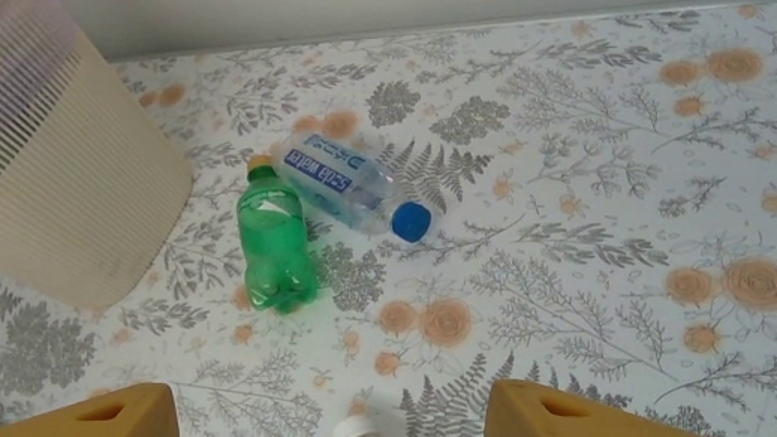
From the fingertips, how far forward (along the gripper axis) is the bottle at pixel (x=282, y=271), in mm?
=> 343 mm
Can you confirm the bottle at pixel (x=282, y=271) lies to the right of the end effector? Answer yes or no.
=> no
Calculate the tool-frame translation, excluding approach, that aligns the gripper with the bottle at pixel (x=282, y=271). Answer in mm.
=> 39 mm to the left and 201 mm down
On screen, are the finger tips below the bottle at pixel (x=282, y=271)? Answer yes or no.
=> yes
